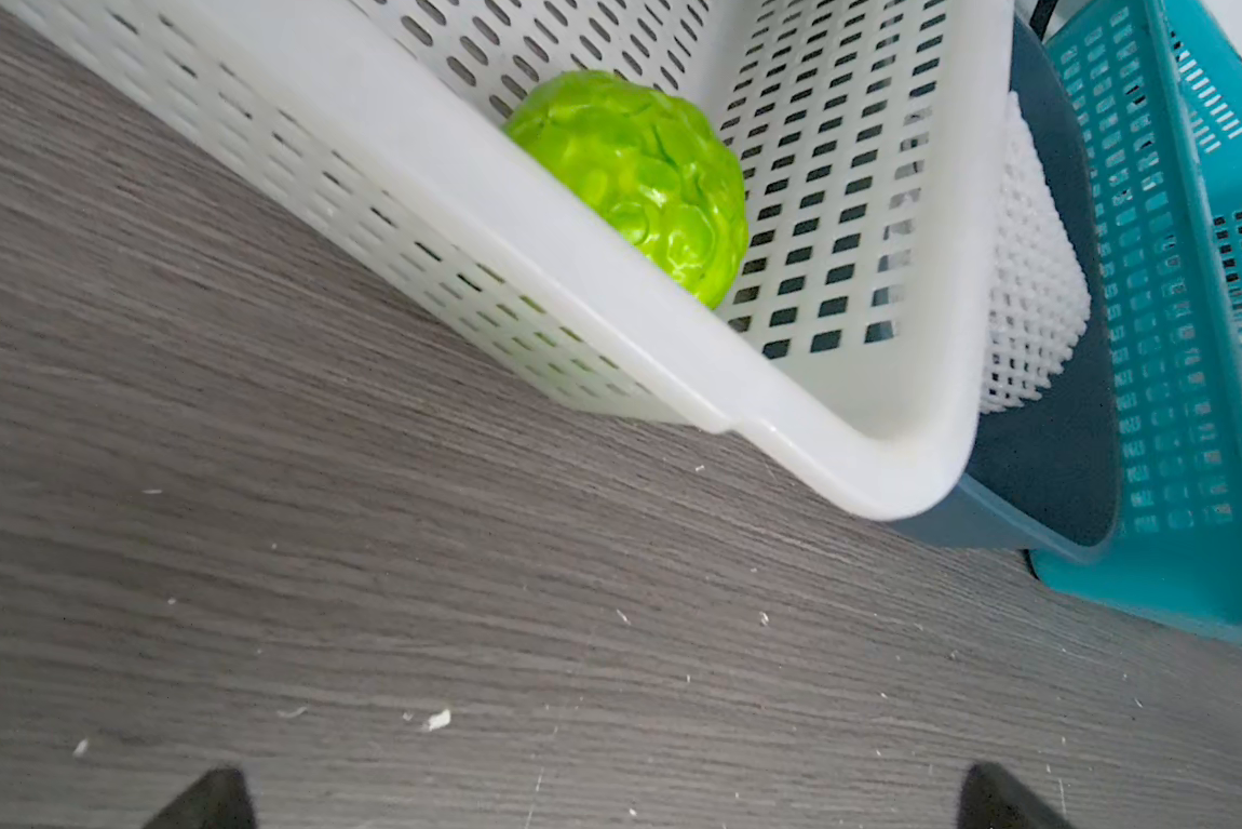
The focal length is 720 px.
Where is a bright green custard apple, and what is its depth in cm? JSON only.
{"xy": [618, 138], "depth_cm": 16.4}
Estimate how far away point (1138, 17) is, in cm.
36.5
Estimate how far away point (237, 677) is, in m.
0.154
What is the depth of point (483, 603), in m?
0.191
